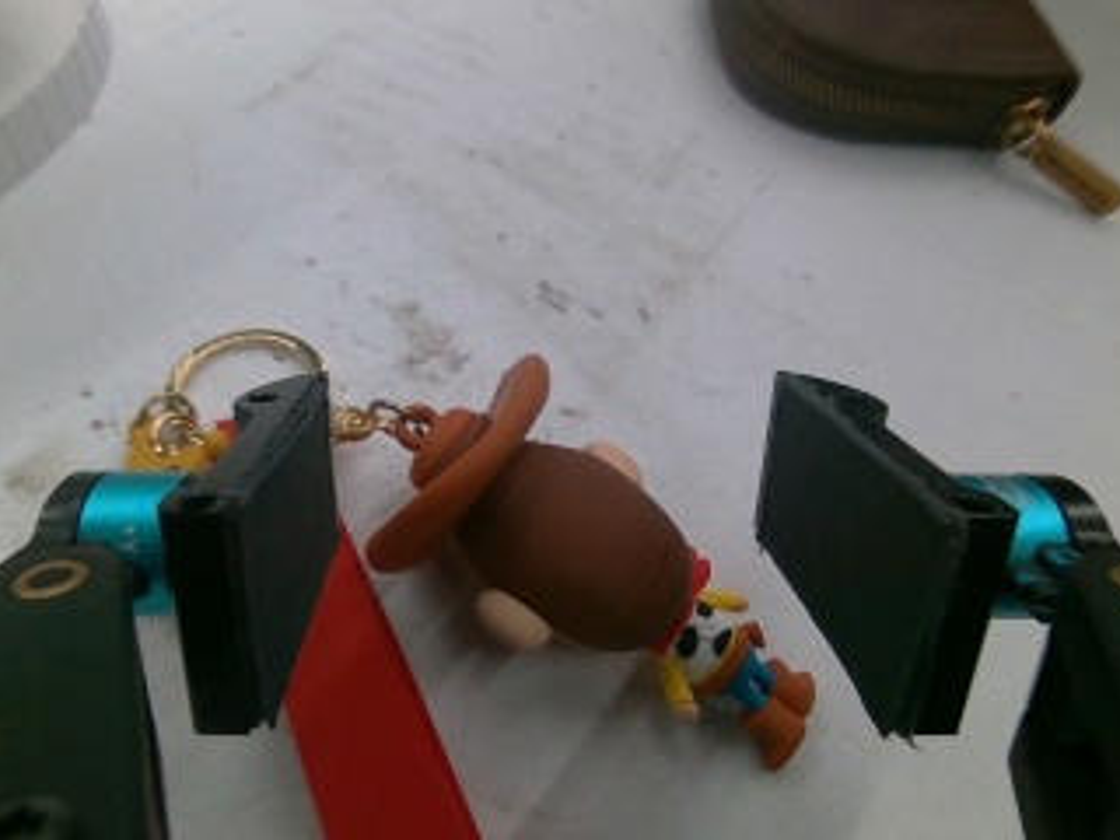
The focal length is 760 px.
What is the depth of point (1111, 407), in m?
0.163
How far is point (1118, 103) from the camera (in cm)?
23.4
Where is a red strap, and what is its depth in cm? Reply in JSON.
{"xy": [386, 796], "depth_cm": 10.7}
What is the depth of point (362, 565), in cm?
12.6
